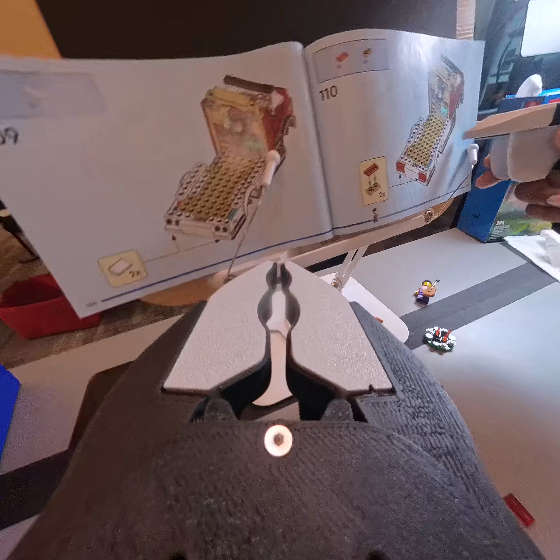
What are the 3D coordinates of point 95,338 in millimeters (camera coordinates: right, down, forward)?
(-1080, 341, 1378)

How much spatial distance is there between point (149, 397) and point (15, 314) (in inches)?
73.61

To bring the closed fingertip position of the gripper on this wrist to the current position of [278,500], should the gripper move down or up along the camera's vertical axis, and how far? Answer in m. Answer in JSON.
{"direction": "down", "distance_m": 0.048}

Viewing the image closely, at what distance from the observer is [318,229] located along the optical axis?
18.3cm

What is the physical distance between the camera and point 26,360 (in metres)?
1.305

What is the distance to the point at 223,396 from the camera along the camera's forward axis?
6.4 cm

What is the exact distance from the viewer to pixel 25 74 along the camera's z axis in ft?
0.333

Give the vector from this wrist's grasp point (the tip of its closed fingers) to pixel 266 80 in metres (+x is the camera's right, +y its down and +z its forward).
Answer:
(-0.008, -0.115, 0.002)

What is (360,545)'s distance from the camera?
0.123 feet

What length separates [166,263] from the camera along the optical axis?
148 mm

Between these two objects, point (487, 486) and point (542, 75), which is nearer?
point (487, 486)

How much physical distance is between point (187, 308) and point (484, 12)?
1.528 m

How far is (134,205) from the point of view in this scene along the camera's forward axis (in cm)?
13.3

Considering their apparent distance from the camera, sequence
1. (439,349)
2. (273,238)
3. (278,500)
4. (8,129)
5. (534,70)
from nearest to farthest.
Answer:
(278,500), (8,129), (273,238), (439,349), (534,70)

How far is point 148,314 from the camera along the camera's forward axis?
4.883 ft

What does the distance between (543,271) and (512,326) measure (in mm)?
156

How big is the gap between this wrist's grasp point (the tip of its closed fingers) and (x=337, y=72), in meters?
0.133

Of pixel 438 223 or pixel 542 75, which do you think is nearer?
pixel 542 75

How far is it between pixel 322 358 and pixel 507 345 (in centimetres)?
33.4

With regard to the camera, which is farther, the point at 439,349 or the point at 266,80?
the point at 439,349

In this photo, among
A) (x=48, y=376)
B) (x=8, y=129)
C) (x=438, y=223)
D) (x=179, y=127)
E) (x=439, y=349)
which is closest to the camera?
(x=8, y=129)

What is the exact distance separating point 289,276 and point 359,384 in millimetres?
59

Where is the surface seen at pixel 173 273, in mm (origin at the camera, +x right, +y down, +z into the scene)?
(-69, -4, 152)

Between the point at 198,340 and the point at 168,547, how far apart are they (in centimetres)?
4.7

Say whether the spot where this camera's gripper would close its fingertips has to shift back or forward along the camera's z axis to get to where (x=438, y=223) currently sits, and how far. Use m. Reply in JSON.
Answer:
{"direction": "forward", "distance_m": 0.452}

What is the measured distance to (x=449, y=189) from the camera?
0.754 ft

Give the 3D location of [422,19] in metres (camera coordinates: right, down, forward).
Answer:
(0.113, -0.206, 0.186)
